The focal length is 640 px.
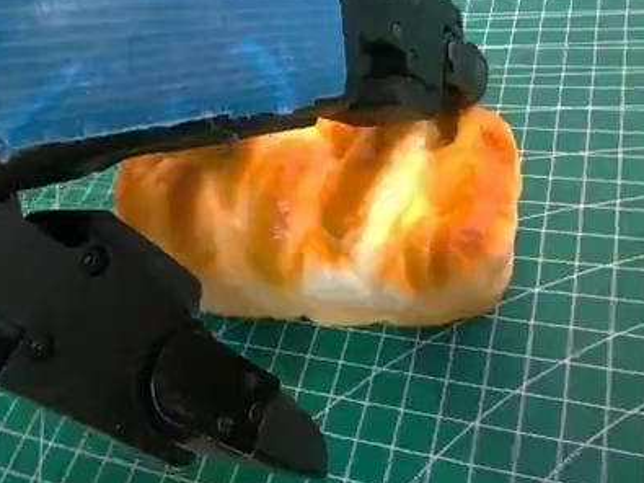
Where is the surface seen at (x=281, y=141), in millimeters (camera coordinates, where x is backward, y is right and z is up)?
(-166, -11, 26)

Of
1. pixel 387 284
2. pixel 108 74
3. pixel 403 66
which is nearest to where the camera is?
pixel 108 74

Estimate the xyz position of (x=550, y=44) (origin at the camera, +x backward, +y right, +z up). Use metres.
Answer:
(-0.218, 0.080, 0.069)

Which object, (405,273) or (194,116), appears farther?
(405,273)

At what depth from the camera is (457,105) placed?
0.515ft

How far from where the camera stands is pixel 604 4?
22.2 centimetres

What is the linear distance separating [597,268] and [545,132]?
51 millimetres

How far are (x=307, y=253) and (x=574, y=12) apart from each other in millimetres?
145

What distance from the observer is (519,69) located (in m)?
0.216

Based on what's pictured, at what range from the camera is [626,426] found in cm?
14.5

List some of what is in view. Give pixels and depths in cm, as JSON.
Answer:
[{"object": "bread loaf", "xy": [330, 219], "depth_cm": 15.4}]

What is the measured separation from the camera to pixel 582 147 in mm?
191

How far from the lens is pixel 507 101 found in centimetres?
20.9

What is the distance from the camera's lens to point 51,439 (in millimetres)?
187

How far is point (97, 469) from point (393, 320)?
9.0cm

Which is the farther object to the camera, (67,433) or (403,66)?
(67,433)

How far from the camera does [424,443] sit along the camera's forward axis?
15.6 centimetres

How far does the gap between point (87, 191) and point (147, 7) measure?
190 millimetres
